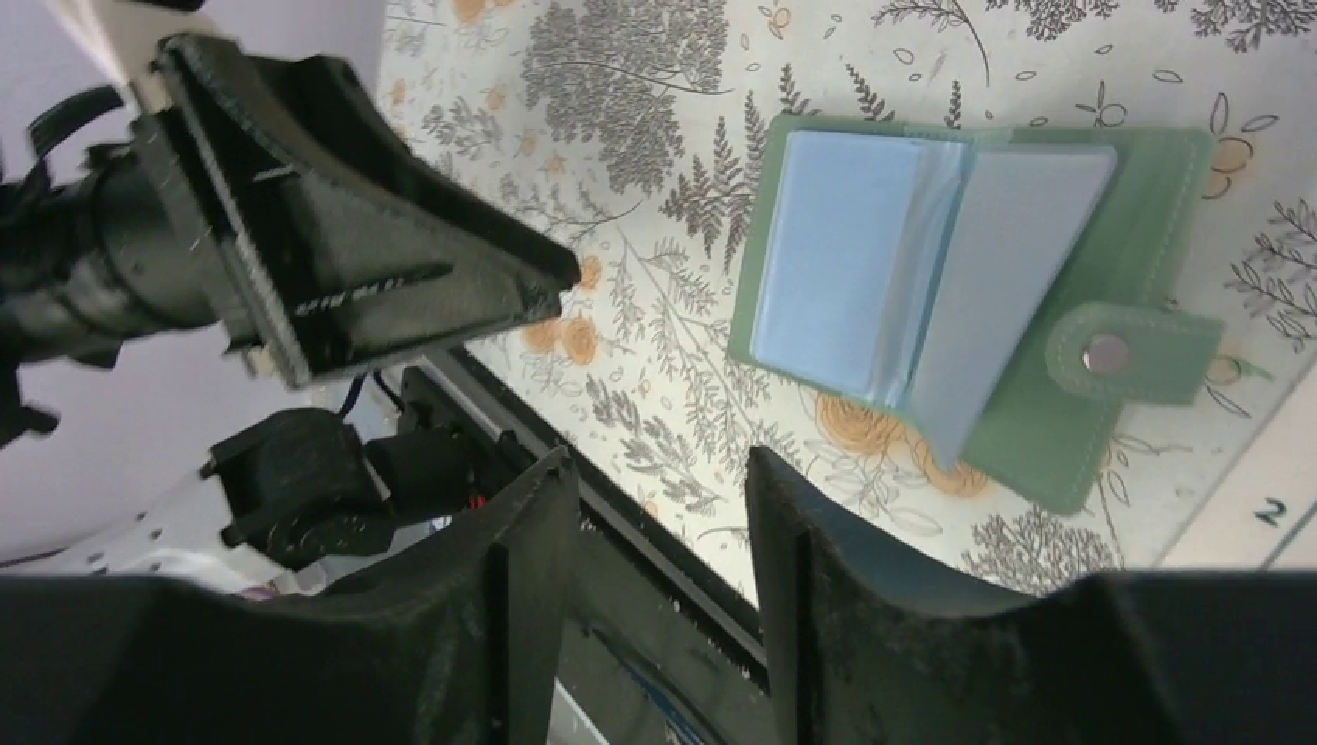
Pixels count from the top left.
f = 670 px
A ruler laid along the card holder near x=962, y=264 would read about seventeen centimetres.
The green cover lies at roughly nineteen centimetres from the camera.
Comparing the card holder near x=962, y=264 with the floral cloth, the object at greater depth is the floral cloth.
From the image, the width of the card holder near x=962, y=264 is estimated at eleven centimetres.
